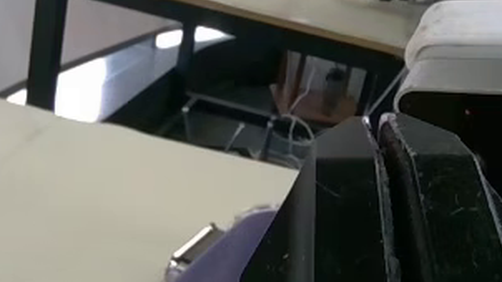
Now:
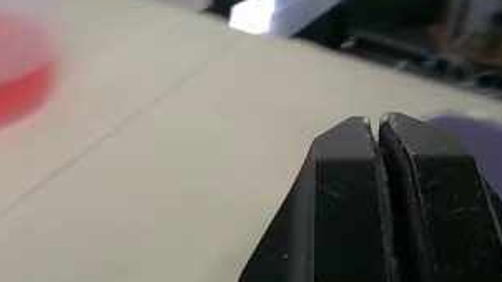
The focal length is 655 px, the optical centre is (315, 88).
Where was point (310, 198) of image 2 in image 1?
on the gripper
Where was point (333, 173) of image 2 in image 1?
on the gripper
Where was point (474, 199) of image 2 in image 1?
on the gripper
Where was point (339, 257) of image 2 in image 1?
on the gripper
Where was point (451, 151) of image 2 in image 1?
on the gripper
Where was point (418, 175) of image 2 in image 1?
on the gripper
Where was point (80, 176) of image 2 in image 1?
out of view
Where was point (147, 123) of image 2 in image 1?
out of view
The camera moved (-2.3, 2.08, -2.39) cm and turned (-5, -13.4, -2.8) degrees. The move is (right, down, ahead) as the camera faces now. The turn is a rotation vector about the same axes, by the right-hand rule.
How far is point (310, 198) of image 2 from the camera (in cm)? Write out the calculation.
Same point in image 1: it moves with the camera, so can't triangulate
Depth: about 7.0 cm
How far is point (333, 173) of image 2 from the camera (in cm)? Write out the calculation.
Same point in image 1: it moves with the camera, so can't triangulate
Depth: about 7.3 cm
